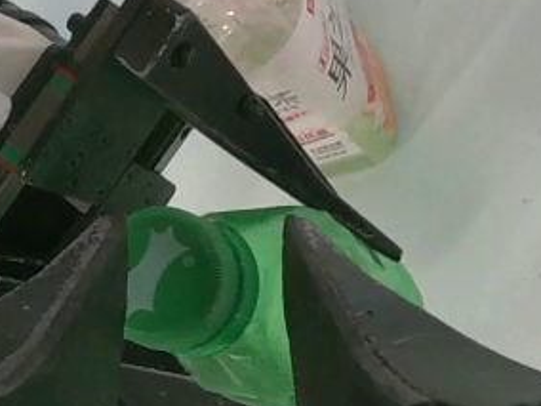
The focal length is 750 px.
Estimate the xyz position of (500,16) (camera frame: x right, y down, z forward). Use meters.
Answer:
(0.139, -0.114, 0.458)

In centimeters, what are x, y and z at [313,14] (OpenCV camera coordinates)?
(1.8, -8.2, 32.0)

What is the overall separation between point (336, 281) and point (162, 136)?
15.2cm

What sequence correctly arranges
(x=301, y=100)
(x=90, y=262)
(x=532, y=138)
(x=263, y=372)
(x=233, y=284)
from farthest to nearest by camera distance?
(x=532, y=138) > (x=301, y=100) > (x=263, y=372) > (x=233, y=284) > (x=90, y=262)

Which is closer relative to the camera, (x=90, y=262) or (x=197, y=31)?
(x=90, y=262)

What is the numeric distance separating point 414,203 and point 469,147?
1.80 inches

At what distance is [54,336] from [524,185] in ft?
1.262

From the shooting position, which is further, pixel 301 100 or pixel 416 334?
pixel 301 100

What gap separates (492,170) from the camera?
1.446 feet

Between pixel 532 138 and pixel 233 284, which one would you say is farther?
pixel 532 138

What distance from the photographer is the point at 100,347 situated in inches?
4.42

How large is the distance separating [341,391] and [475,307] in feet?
1.186

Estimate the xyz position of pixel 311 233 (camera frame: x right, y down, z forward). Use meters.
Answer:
(0.007, 0.005, 0.132)

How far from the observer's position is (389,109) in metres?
0.442

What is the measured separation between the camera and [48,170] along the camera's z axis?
196mm

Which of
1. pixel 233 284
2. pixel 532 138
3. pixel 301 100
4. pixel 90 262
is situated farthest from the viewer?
pixel 532 138

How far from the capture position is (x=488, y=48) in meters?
0.457

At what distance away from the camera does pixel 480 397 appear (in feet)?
0.222

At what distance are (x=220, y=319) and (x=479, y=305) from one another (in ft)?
0.982

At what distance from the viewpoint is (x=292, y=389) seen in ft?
0.635

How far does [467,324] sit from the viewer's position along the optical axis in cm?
42.9

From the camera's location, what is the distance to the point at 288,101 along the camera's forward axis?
344 millimetres

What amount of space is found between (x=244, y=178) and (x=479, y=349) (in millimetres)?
419
